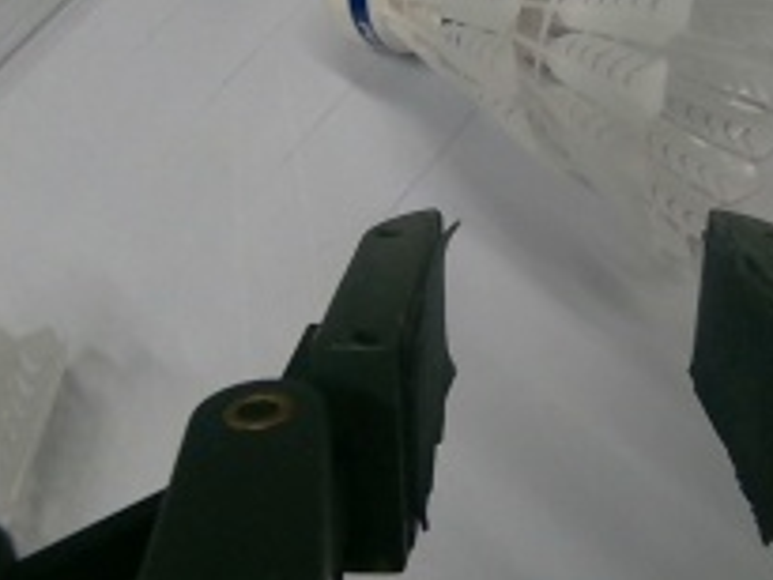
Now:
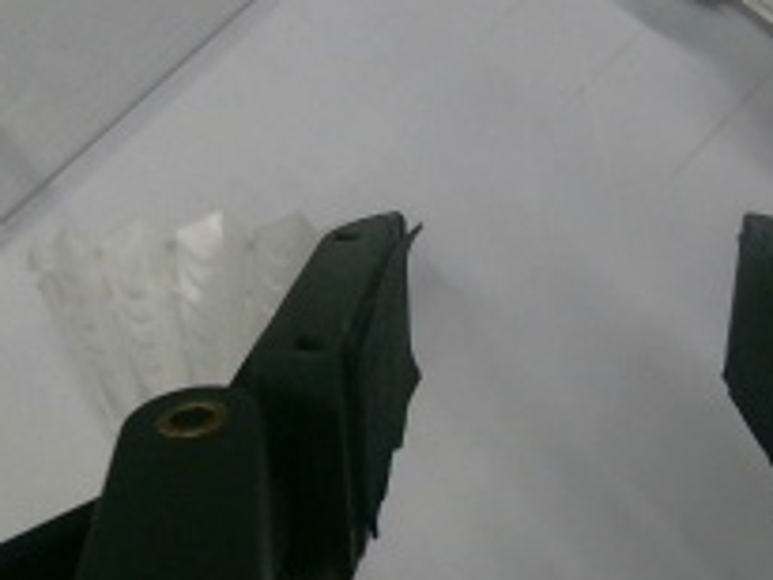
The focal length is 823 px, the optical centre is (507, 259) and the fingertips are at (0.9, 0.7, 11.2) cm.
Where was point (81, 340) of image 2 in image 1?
out of view
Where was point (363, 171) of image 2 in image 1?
[83, 256]
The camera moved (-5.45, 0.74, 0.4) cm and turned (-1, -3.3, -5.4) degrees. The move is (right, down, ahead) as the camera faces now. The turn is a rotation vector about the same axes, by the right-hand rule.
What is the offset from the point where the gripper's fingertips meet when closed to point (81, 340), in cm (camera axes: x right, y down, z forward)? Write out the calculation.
Match in image 1: out of view, so can't triangulate
Depth by eye ≈ 13.4 cm
Right of the camera = (x - centre x) * depth / focal length = (81 - 507) * 13.4 / 823 = -6.9 cm
Down from the camera = (y - centre y) * depth / focal length = (340 - 259) * 13.4 / 823 = 1.3 cm
Offset = (right, down, depth) - fingertips = (-6.9, 1.3, 13.4) - (0.9, 0.7, 11.2) = (-7.8, 0.6, 2.2) cm
Between the fingers? no
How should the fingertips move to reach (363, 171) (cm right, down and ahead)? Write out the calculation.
Match in image 1: (83, 256)
Lens distortion: small
Corrected for the turn = (83, 256) rotated by (1, 3.3, 5.4) degrees = (144, 205)
Parallax in x = 144 - 363 = -219 px
Pixels from centre = 144 - 507 = -363 px
Depth = (focal length * move right - pixels from centre * move ahead) / parallax = (823 * (-5.45) - (-363) * 0.4) / (-219) = (-4485.35 - (-145.2)) / (-219) = -4340.15 / (-219) = 19.8 cm
Right of the camera = (x - centre x) * depth / focal length = (363 - 507) * 19.8 / 823 = -3.5 cm
Down from the camera = (y - centre y) * depth / focal length = (171 - 259) * 19.8 / 823 = -2.1 cm
Offset = (right, down, depth) - fingertips = (-3.5, -2.1, 19.8) - (0.9, 0.7, 11.2) = (-4.4, -2.8, 8.6) cm
Between the fingers? no
